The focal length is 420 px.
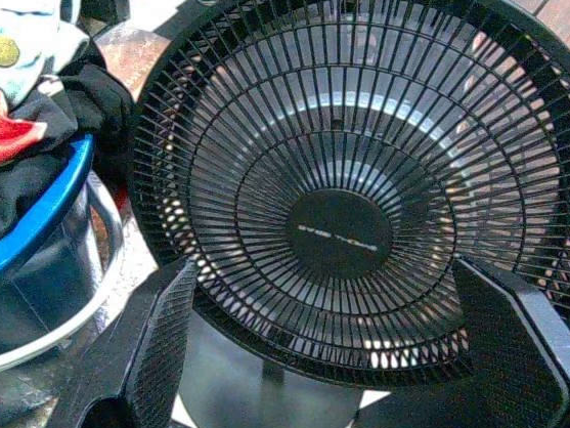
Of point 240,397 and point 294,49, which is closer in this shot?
point 294,49

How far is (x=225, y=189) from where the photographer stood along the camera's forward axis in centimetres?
31.1

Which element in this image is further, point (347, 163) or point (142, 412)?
point (347, 163)

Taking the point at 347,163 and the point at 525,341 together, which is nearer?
the point at 525,341

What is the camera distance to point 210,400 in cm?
61.4

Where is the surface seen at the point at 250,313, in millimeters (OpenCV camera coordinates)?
(-29, 83, 341)

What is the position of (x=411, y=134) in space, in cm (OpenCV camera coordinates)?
(7.9, -5.0, 25.8)

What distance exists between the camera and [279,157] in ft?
0.95

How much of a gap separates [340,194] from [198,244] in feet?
0.40

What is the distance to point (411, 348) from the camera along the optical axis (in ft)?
1.04

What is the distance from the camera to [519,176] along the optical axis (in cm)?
24.8

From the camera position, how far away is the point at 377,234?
29.5 centimetres

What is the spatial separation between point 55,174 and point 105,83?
2.64 inches

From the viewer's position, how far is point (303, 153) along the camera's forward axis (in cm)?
28.4

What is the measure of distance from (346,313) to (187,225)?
0.14m

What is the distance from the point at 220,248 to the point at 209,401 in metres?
0.39

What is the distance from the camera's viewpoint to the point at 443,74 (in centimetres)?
24.6
